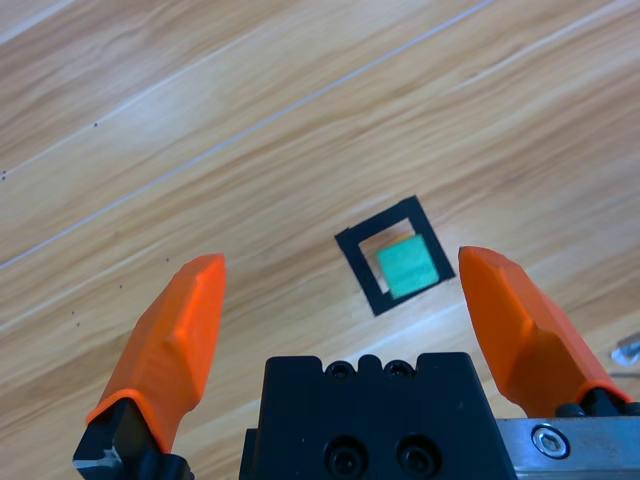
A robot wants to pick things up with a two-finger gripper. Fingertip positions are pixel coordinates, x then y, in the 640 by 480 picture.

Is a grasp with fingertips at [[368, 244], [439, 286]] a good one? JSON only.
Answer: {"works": true}

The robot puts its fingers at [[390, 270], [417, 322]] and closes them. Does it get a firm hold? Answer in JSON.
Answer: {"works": false, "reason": "finger_hits_object"}

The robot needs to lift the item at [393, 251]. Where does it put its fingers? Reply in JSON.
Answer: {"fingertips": [[374, 279], [434, 251]]}

